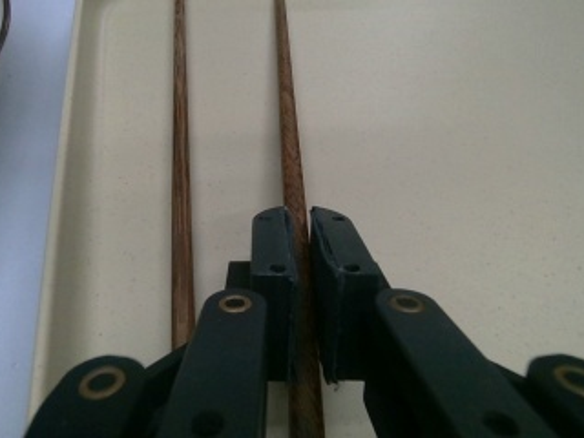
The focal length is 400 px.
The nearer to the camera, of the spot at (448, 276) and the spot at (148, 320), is the spot at (148, 320).
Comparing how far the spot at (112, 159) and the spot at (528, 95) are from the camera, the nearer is the spot at (112, 159).
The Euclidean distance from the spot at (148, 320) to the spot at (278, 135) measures 0.078 metres.
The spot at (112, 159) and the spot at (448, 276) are 0.112 metres apart.
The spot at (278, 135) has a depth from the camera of 0.143 metres.
